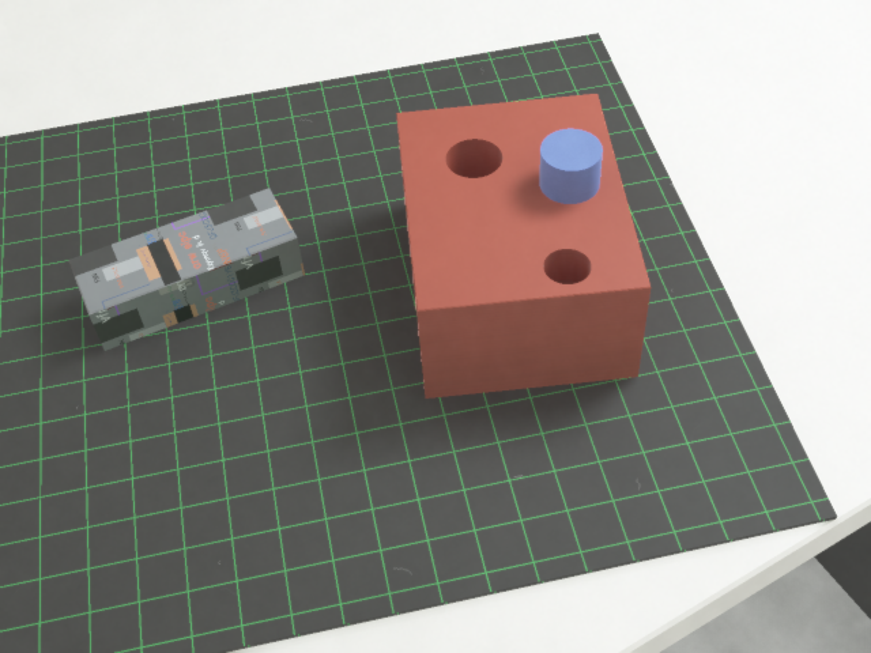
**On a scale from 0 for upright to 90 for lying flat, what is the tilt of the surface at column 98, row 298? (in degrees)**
about 90 deg

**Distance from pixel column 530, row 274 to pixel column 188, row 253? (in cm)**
about 19.4 cm

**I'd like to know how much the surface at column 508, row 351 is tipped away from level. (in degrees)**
about 90 deg

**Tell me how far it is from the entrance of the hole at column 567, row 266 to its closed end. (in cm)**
about 2.3 cm

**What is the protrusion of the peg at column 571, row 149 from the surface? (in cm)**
about 2.3 cm

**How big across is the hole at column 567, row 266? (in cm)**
about 2.3 cm

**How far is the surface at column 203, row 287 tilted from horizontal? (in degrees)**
about 90 deg

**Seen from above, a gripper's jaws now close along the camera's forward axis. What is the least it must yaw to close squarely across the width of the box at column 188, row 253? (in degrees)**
about 26 deg

